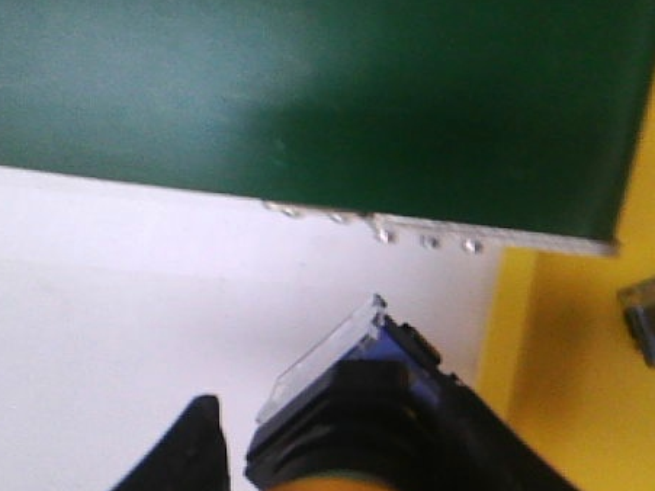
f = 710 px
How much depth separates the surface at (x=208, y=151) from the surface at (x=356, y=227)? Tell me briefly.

I'd say 7.6 cm.

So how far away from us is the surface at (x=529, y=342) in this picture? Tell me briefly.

Approximately 29.7 cm.

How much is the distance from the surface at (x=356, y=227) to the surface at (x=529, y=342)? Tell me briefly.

Somewhere around 8.6 cm.

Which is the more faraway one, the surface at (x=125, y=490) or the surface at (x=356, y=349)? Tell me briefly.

The surface at (x=356, y=349), I'd say.

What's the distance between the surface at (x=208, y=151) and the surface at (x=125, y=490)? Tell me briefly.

14.4 cm or so.

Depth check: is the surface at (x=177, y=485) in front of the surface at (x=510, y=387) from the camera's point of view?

Yes.

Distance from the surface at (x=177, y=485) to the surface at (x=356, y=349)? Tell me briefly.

Around 6.8 cm.

